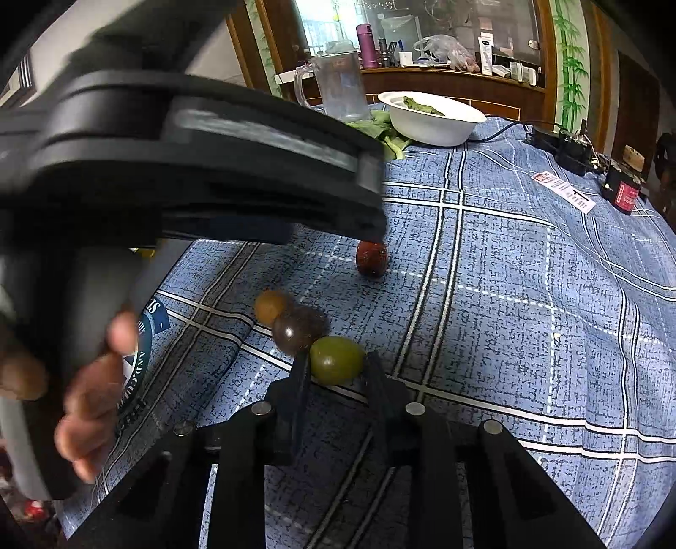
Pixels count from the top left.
Operator: By what amount is the surface at [207, 250] deeper than the surface at [535, 292]?
Robot: ~9.6 centimetres
Operator: From this vantage point, how far off is the surface at [355, 139]?
Robot: ~5.6 centimetres
Operator: How far is the surface at [437, 498] from where the picture was taken?
Robot: ~4.1 centimetres
Operator: How far does the surface at [421, 252] lie from the point of view of this shot?
Robot: ~17.2 centimetres
Operator: Camera-to-surface at [352, 415] range?
Robot: ~11.3 centimetres
Operator: How far away does the surface at [157, 417] sit from the point where this was shot?
Robot: ~12.2 centimetres
Operator: How far off is the surface at [207, 250] from the surface at [157, 417]?
Robot: ~15.8 centimetres
